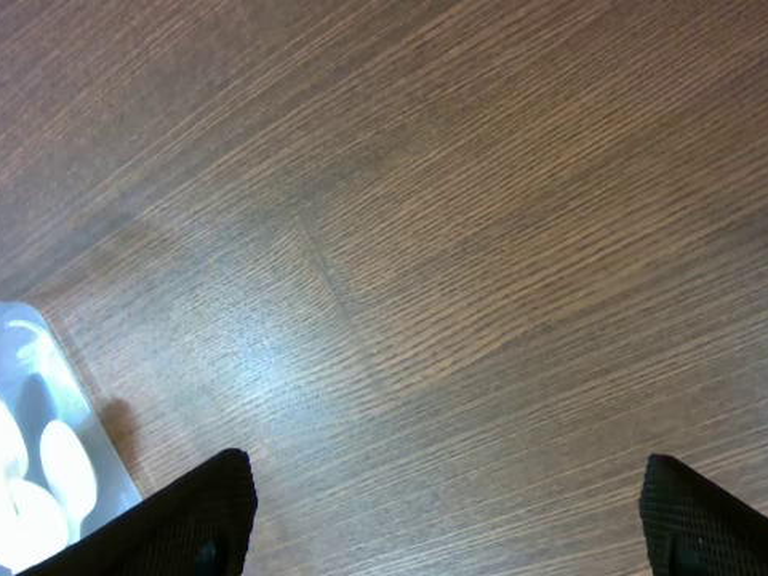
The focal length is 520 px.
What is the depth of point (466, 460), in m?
0.245
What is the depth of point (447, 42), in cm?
22.6
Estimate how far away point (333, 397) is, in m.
0.257
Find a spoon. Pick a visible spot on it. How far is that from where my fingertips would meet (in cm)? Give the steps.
Where the fingertips would meet: at (445, 476), depth ≈ 9.5 cm
Spoon: at (69, 471), depth ≈ 27.6 cm
Forward = object depth − fingertip depth = 27.6 − 9.5 = 18.1 cm
Right of the fingertips ≈ -20.2 cm
Down from the fingertips ≈ 6.5 cm
Distance = √(forward² + right² + down²) = √(18.1² + (-20.2)² + 6.5²) = 27.9 cm
